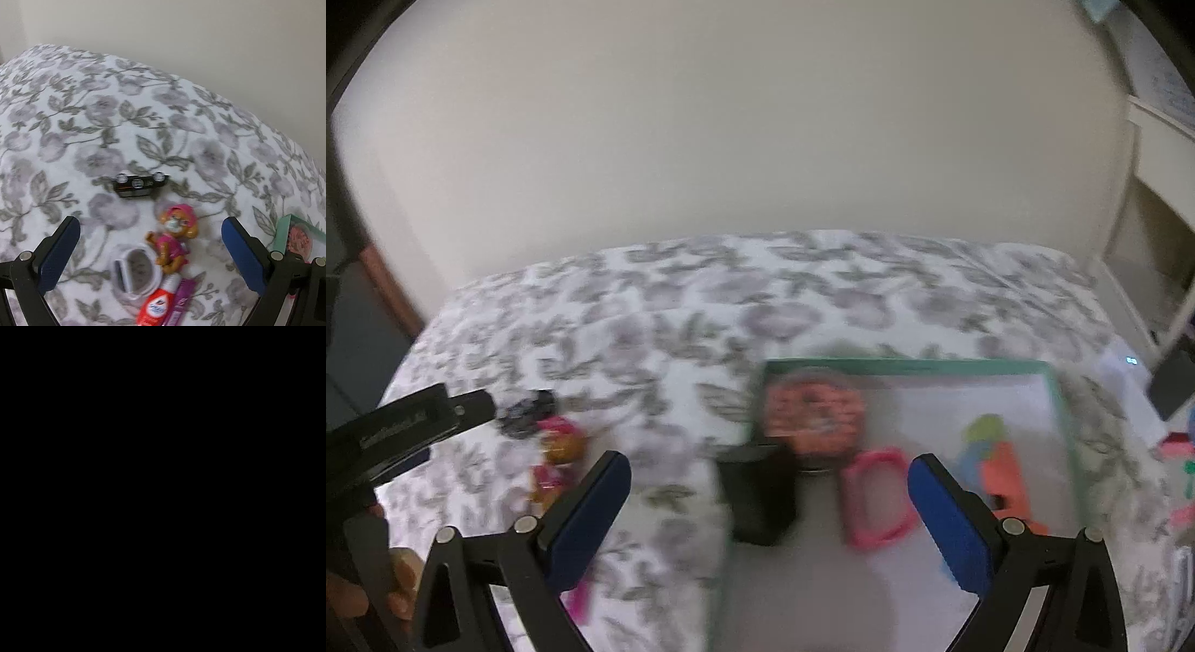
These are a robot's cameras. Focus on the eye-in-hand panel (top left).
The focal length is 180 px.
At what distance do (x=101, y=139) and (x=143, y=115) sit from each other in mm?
87

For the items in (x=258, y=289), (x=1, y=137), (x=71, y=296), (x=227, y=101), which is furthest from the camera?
(x=227, y=101)

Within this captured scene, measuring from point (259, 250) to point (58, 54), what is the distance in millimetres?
614

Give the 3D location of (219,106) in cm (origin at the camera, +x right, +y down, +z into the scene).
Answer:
(12.3, -12.1, 36.0)

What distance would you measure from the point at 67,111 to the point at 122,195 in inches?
7.77

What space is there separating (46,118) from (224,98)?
372 millimetres

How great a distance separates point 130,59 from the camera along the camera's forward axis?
430mm

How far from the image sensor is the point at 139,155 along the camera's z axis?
0.26 meters

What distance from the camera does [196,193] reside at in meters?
0.24

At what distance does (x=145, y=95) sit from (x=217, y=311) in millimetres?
375

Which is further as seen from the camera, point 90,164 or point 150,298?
point 90,164

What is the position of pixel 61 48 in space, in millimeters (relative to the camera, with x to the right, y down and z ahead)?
(-320, -378, 425)

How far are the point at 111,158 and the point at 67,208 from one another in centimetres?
9.2

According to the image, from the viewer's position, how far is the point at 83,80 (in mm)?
336

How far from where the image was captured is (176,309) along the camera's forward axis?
5.79 inches

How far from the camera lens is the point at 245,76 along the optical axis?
33.9cm

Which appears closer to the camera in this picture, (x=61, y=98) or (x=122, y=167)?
(x=122, y=167)

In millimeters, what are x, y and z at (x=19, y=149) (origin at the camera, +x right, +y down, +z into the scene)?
(-233, -25, 224)

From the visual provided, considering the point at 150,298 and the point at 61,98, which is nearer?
the point at 150,298

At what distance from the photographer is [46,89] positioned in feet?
1.01

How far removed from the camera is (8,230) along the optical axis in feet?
0.52

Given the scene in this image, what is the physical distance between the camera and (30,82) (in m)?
0.32

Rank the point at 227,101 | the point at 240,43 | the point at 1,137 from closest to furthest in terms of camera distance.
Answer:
1. the point at 1,137
2. the point at 240,43
3. the point at 227,101
